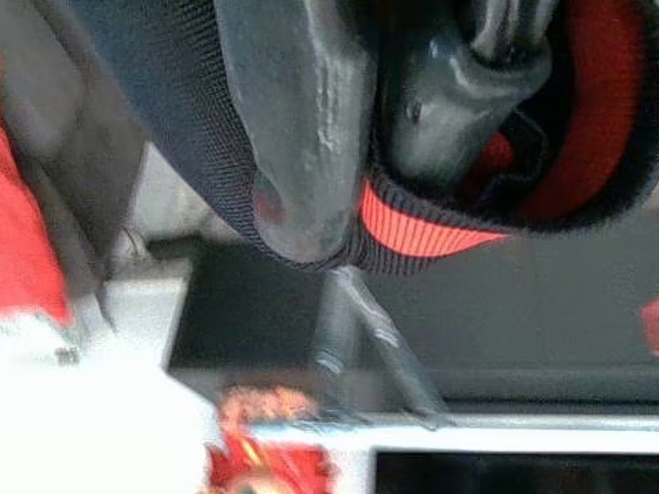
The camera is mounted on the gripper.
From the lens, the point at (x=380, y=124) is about 0.065 m away.
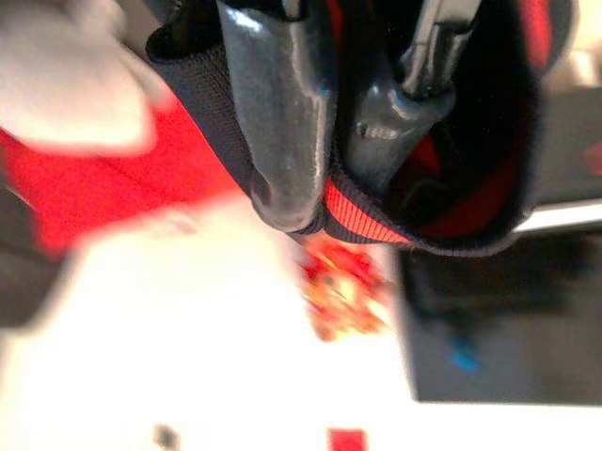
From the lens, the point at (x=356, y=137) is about 0.061 m away.
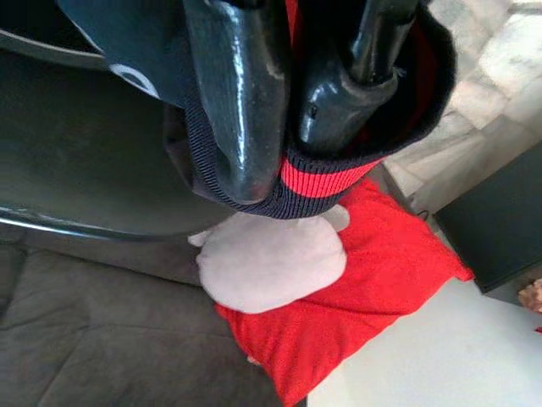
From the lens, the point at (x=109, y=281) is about 0.728 m away.
